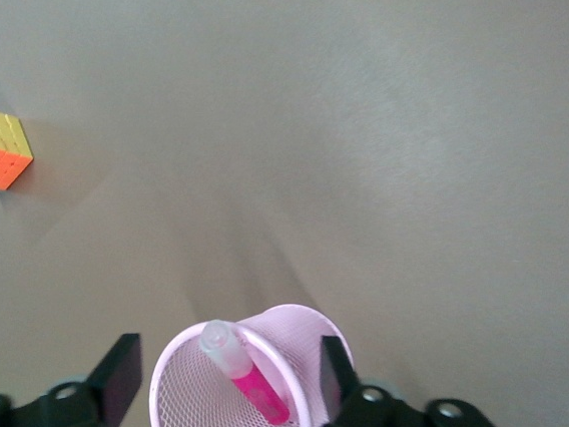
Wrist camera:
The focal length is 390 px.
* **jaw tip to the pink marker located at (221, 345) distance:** 1.1 cm
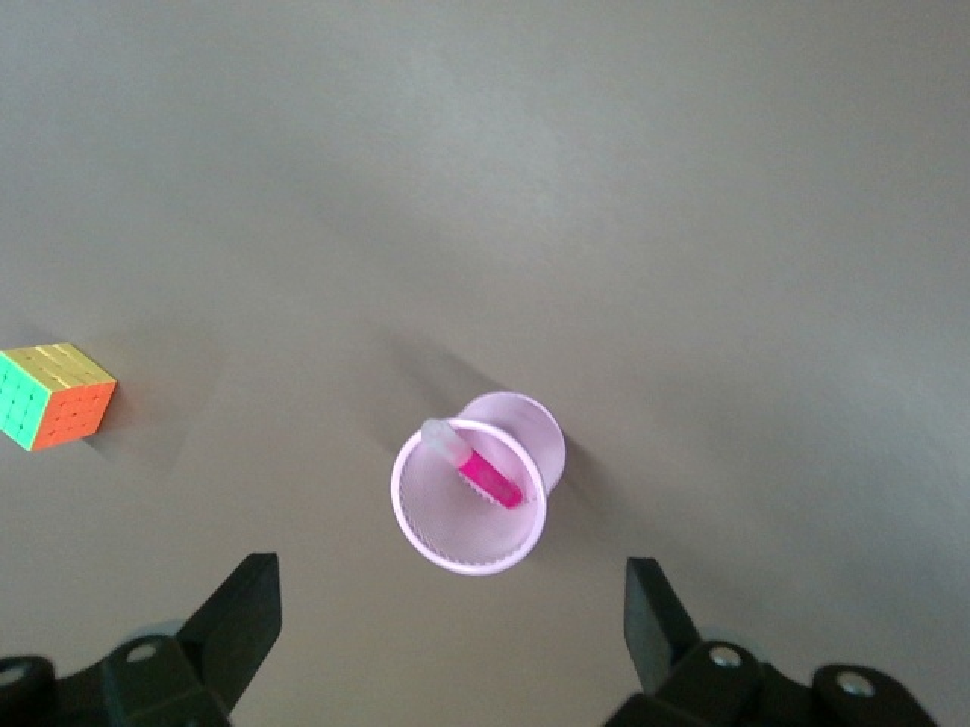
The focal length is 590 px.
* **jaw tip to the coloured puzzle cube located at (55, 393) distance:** 43.7 cm
